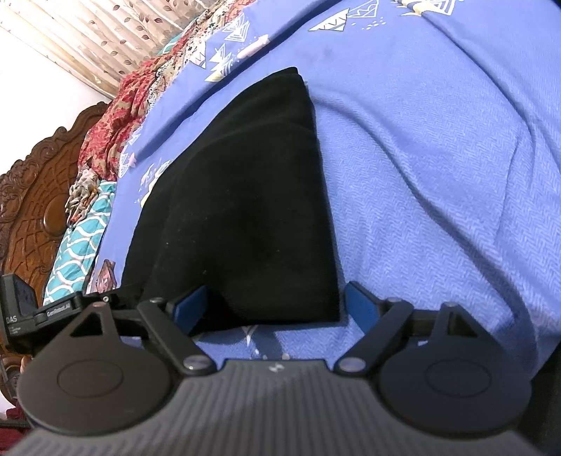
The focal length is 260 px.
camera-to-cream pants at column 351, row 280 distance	no cream pants in view
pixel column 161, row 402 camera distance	4cm
